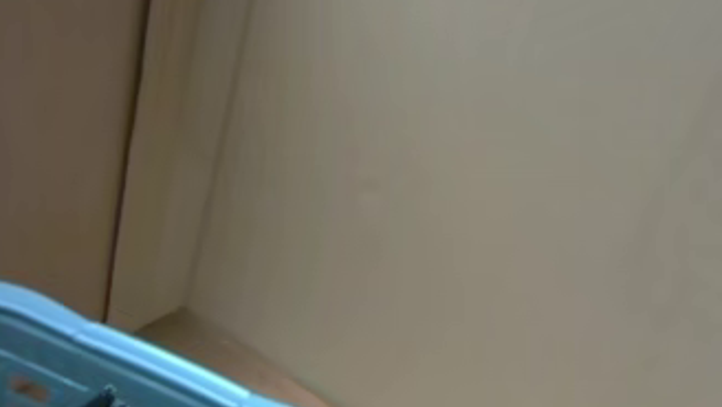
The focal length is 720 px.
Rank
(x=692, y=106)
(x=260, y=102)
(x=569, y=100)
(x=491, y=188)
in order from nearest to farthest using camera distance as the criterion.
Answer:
(x=692, y=106) < (x=569, y=100) < (x=491, y=188) < (x=260, y=102)

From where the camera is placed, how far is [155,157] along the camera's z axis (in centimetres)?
74.3

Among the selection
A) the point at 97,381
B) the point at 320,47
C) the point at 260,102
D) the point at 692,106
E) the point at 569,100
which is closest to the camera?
the point at 97,381

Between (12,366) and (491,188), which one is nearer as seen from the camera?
(12,366)

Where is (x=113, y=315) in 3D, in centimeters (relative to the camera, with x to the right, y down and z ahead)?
(-25.1, 11.6, 80.2)

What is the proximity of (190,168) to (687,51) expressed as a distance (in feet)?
1.68

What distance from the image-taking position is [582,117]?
566 mm

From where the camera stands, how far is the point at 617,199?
0.57 meters

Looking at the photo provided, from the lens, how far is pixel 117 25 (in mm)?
640

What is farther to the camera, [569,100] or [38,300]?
[569,100]

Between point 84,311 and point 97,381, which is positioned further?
point 84,311

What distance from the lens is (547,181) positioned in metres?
0.60

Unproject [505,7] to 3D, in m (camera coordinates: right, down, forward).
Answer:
(0.120, -0.162, 0.575)

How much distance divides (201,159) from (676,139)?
0.49 meters

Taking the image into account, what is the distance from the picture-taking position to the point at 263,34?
2.372 feet

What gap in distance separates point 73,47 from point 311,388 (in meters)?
0.43

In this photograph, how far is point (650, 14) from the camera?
510mm

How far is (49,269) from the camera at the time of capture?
704mm

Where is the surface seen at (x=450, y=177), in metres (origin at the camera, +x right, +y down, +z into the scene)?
(0.084, -0.025, 0.654)

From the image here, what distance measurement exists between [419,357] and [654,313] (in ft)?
0.83

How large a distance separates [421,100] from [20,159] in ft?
1.08

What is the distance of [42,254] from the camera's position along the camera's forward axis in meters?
0.69

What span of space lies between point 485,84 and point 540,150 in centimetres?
7.4
